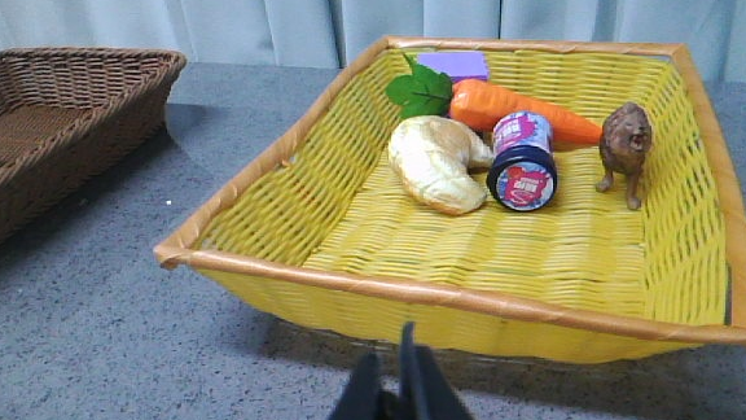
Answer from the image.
For a two-finger grasp, how wide is the small jar?
A. 7.1cm B. 12.1cm C. 4.1cm
C
how far away is the carrot @ <479, 104> from the camera in this shot
A. 51.3cm B. 78.3cm
A
How far is the brown wicker basket @ <67, 110> from me, looking through this camera?
A. 133.9cm B. 264.4cm C. 67.8cm
C
the depth at the small jar?
A. 45.2cm B. 90.3cm C. 63.9cm
A
Roughly how far is the carrot @ <479, 104> from the brown wicker basket @ <67, 110> in the actual scene?
A. 44.3cm B. 82.7cm
A
